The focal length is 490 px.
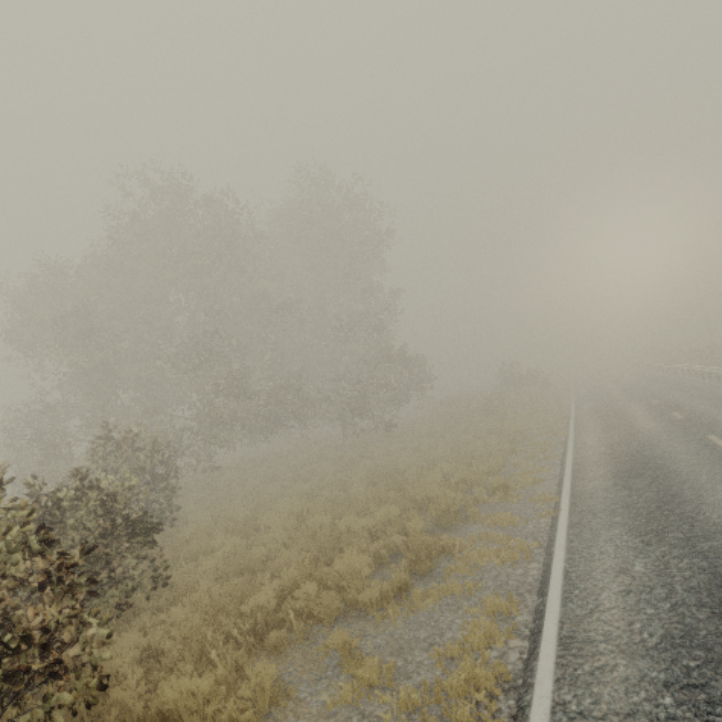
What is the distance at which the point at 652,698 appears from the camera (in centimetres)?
465

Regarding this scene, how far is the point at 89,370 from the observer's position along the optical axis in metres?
23.7

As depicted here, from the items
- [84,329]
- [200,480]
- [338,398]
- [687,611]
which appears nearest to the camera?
[687,611]

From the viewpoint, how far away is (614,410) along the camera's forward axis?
24.0m

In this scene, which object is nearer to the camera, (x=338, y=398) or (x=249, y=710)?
(x=249, y=710)

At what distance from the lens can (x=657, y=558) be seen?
7350 millimetres

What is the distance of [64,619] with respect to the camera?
5.64 metres

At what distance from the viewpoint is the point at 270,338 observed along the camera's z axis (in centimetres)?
2964

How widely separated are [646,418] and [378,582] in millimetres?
15961

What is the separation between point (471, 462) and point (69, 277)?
80.1 ft

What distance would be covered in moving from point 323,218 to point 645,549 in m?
27.3

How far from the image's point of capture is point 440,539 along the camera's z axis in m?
9.71

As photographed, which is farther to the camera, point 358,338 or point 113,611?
point 358,338

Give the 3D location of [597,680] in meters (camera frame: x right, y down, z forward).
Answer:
(2.18, 2.94, 5.05)

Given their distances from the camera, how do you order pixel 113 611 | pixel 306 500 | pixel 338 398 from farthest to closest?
pixel 338 398 → pixel 306 500 → pixel 113 611

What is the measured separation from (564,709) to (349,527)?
7.98 meters

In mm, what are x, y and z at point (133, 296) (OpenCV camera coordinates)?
(-12966, -3719, 26570)

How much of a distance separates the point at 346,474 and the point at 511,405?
56.0 ft

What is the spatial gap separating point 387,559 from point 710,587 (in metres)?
5.07

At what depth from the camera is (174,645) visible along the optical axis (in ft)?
23.8

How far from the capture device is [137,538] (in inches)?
389

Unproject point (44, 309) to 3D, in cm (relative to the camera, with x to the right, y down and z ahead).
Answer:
(-1819, -297, 2665)

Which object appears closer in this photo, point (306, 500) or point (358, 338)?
point (306, 500)
